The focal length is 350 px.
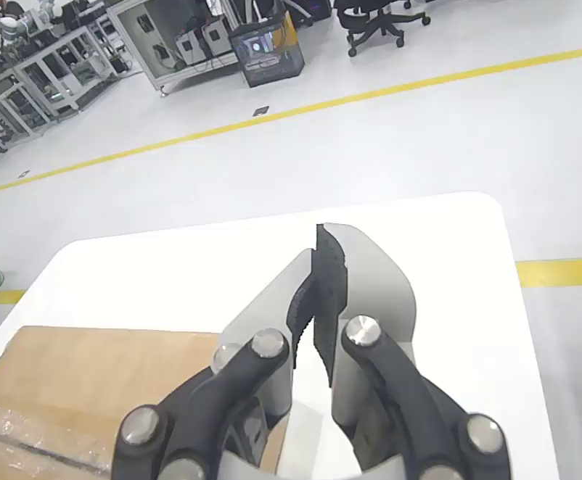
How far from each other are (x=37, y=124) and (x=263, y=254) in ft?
18.56

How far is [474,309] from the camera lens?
1.323ft

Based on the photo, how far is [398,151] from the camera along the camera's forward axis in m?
1.69

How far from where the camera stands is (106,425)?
0.29 m

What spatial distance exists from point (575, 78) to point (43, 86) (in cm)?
571.6

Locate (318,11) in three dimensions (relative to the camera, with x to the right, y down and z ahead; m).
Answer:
(0.258, -2.431, 3.706)

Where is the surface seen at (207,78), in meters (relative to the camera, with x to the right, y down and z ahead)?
(-0.876, -1.624, 3.618)

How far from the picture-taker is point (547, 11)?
7.159ft

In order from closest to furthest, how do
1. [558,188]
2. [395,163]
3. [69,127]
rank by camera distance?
[558,188] < [395,163] < [69,127]

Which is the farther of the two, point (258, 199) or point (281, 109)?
point (281, 109)

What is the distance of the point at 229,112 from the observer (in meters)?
2.78

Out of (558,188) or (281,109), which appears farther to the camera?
(281,109)

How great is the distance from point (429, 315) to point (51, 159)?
4231 millimetres

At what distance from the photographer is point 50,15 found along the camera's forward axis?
4716 millimetres

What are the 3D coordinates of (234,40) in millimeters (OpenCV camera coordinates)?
(-476, -1584, 2836)

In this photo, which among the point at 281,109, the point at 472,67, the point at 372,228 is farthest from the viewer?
the point at 281,109

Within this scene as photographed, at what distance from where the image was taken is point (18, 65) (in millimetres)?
4410

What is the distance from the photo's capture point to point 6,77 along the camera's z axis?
455.0 centimetres

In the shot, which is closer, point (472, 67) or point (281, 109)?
point (472, 67)

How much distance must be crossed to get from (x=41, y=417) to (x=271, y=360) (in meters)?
0.36

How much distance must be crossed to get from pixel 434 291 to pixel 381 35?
2995 mm

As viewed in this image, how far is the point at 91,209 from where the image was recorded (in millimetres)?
2484

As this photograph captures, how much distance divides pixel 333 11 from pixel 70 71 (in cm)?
346.2
